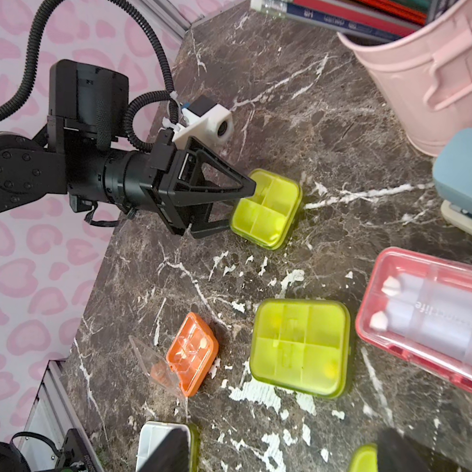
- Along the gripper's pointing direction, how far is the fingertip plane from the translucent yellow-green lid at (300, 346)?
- 14.7 cm.
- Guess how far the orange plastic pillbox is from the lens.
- 36.9 cm.
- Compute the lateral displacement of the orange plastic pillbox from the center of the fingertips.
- Left: 10.2 cm.
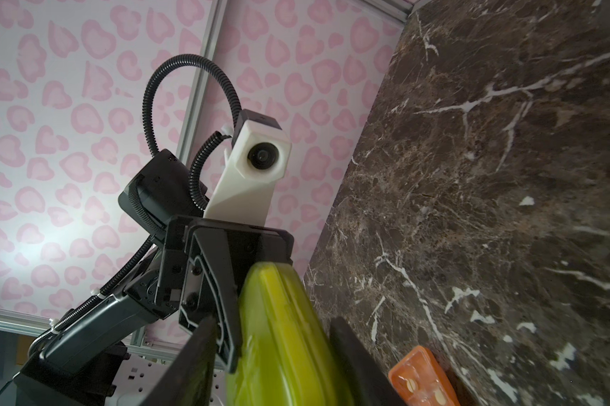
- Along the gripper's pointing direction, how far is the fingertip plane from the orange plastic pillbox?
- 8.6 cm.
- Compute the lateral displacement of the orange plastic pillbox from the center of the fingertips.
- Right: 15.9 cm.
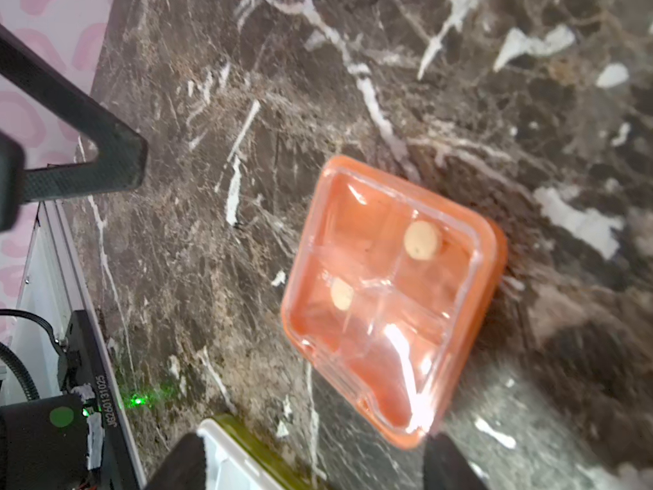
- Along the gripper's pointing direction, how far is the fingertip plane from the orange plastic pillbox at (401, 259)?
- 5.2 cm.
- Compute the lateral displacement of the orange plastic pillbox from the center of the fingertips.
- Right: 2.8 cm.
